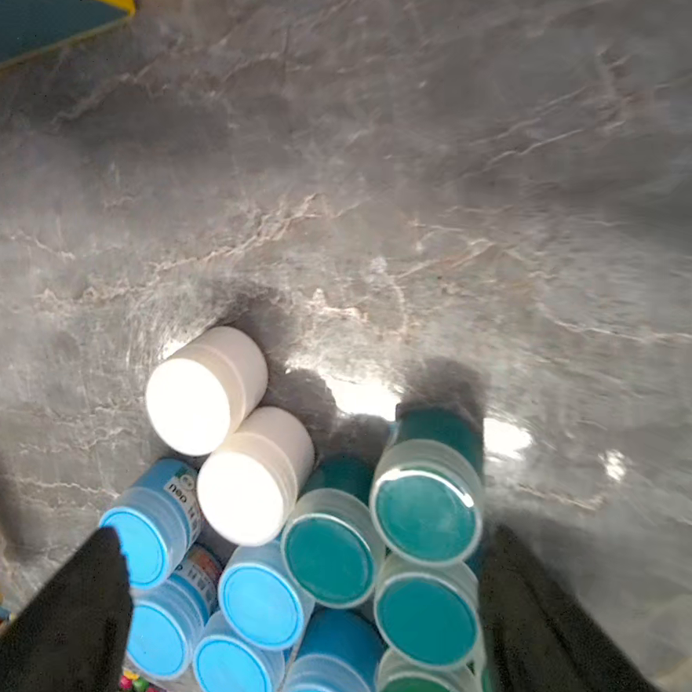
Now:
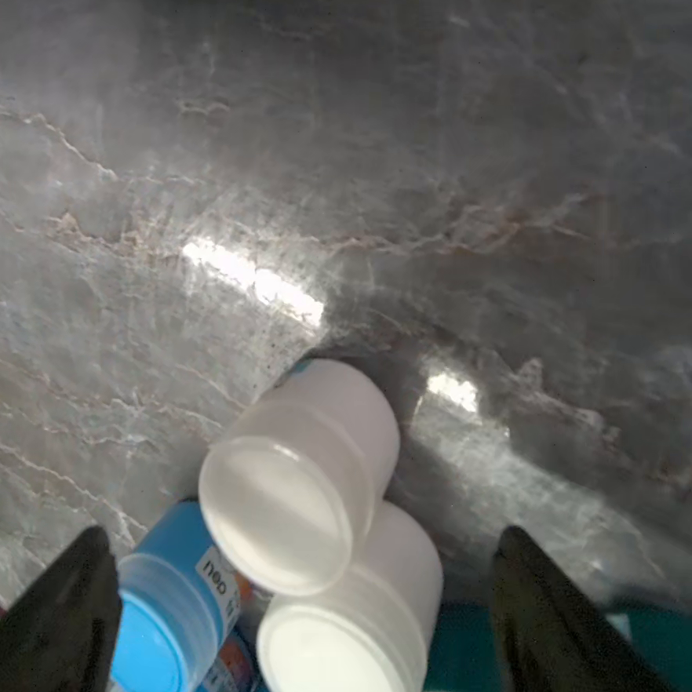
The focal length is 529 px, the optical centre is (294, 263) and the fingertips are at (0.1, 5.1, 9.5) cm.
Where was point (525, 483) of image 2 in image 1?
[336, 364]
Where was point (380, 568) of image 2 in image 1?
[262, 433]
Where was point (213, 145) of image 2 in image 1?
[127, 221]
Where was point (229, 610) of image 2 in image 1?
[190, 514]
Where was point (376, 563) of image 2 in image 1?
[260, 431]
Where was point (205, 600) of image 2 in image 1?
[174, 506]
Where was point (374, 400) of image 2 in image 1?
[245, 341]
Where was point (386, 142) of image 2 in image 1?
[216, 194]
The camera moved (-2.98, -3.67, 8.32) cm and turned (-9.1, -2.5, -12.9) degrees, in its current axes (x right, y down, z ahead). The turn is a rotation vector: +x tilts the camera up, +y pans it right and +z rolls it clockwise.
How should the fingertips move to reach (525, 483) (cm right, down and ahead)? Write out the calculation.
In image 1: (336, 364)
Lens distortion: small
Without the rotation = (336, 364) rotated by (9.1, 2.5, 12.9) degrees = (344, 289)
Disparity in y = 289 − 483 = -194 px
Pixels from centre = 289 − 263 = 26 px
Depth = (focal length × move down − pixels from centre × move ahead) ÷ disparity = (529 × (-3.67) − 26 × 8.32) ÷ (-194) = (-1941.43 − 216.32) ÷ (-194) = -2157.75 ÷ (-194) = 11.1 cm
Right of the camera ≈ 4.9 cm
Down from the camera ≈ 4.3 cm
From the fingertips = (right, down, depth) − fingertips = (4.9, 4.3, 11.1) − (0.1, 5.1, 9.5) = (4.8, -0.8, 1.6) cm
Between the fingers? no
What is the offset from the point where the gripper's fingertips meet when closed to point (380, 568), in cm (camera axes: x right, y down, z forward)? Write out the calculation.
In image 1: (262, 433)
Lens distortion: small
Without the rotation = (262, 433) rotated by (9.1, 2.5, 12.9) degrees = (259, 336)
Disparity in y = 336 − 568 = -232 px
Pixels from centre = 336 − 263 = 73 px
Depth = (focal length × move down − pixels from centre × move ahead) ÷ disparity = (529 × (-3.67) − 73 × 8.32) ÷ (-232) = (-1941.43 − 607.36) ÷ (-232) = -2548.79 ÷ (-232) = 11.0 cm
Right of the camera ≈ 1.8 cm
Down from the camera ≈ 5.9 cm
From the fingertips = (right, down, depth) − fingertips = (1.8, 5.9, 11.0) − (0.1, 5.1, 9.5) = (1.7, 0.8, 1.5) cm
Between the fingers? maybe
